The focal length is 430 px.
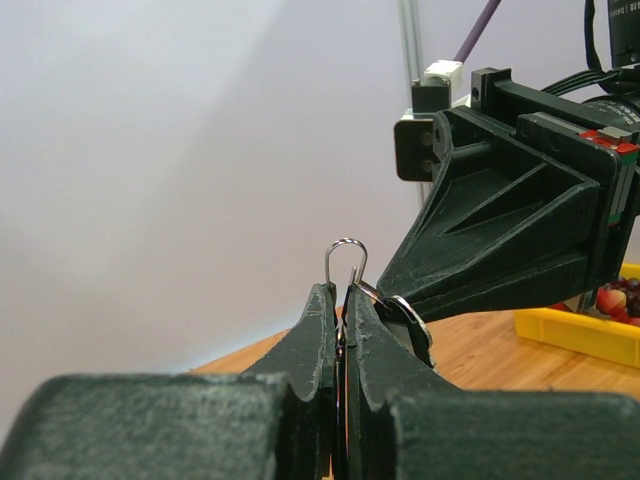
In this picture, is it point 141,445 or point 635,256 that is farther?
point 635,256

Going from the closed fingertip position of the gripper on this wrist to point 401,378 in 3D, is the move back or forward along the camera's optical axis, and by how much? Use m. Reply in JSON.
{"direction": "back", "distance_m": 0.075}

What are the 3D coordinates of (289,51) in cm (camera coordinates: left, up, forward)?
(5.6, 35.5, 81.9)

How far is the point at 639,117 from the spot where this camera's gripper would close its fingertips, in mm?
150

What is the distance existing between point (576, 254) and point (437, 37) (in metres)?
0.93

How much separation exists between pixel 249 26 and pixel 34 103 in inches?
14.32

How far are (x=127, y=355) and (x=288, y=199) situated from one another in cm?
39.0

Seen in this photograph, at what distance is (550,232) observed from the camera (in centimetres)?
14.0

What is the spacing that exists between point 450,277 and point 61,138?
0.67m

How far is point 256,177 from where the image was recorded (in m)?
0.81

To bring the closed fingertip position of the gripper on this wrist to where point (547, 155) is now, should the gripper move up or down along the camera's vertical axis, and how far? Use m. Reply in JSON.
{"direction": "up", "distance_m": 0.051}

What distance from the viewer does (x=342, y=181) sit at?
0.92m

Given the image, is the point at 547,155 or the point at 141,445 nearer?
the point at 141,445

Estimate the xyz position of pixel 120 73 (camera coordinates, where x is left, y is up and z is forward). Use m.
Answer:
(0.301, 0.252, 0.671)

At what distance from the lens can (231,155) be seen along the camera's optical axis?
2.554 ft

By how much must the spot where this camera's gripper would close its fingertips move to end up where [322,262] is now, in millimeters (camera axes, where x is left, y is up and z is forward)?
(1, -28, 760)

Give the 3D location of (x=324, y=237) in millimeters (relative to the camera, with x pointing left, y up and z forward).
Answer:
(-11, 5, 906)

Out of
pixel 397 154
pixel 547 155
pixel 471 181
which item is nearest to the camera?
pixel 547 155

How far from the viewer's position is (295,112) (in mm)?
839

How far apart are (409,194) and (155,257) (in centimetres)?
59.0

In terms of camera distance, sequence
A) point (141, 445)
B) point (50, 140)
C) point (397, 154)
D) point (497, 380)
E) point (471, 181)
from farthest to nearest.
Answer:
point (50, 140)
point (497, 380)
point (397, 154)
point (471, 181)
point (141, 445)

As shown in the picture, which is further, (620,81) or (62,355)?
(62,355)

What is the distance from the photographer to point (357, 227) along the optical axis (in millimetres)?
952

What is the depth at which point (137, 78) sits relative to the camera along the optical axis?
684mm

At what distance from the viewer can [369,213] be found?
968 millimetres

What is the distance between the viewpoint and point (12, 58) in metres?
0.60

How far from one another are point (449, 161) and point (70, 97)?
2.094 ft
